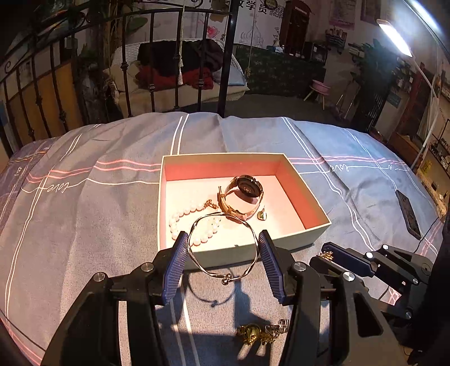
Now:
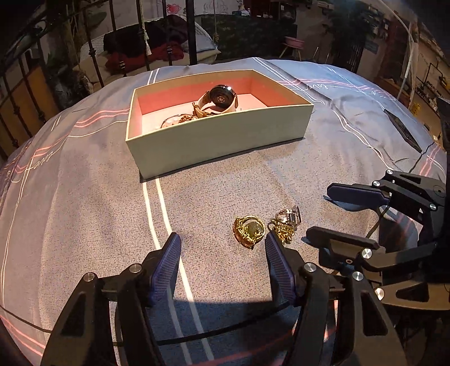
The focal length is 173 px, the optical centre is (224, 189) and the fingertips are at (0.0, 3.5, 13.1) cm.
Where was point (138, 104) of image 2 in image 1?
[164, 171]
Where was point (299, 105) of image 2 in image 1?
[317, 227]
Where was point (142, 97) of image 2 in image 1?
[169, 164]
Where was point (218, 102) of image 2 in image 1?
[244, 190]
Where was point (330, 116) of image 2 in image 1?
[343, 214]
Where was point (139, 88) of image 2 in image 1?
[167, 156]
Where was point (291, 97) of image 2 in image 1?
[313, 205]
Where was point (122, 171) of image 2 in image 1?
[145, 253]
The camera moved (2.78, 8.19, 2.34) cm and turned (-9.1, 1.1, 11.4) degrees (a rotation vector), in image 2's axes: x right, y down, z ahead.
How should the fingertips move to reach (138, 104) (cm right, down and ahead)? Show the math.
Same point in image 1: (164, 171)
Lens distortion: too large to triangulate
Depth by eye ≈ 21.5 cm
Right of the camera ≈ -13.0 cm
Down from the camera ≈ -13.0 cm
Offset = (right, down, depth) − fingertips = (-13.0, -13.0, 21.5) − (0.0, 3.5, 13.1) = (-13.0, -16.5, 8.4) cm
Between the fingers? no
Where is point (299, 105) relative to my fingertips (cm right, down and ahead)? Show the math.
Same point in image 1: (317, 227)
Lens distortion: too large to triangulate
Depth by eye ≈ 15.6 cm
Right of the camera ≈ 7.9 cm
Down from the camera ≈ -8.9 cm
Offset = (right, down, depth) − fingertips = (7.9, -8.9, 15.6) − (0.0, 3.5, 13.1) = (7.9, -12.4, 2.5) cm
Between the fingers? no
